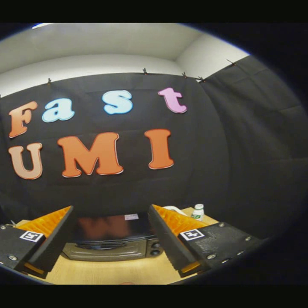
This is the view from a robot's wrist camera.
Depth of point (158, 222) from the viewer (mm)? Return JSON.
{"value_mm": 120}

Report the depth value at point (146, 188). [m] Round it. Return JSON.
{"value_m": 0.86}

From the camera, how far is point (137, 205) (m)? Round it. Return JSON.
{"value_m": 0.84}

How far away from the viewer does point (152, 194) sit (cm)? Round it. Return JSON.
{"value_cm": 88}

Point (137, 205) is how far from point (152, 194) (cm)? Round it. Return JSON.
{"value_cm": 15}

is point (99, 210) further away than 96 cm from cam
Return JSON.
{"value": false}

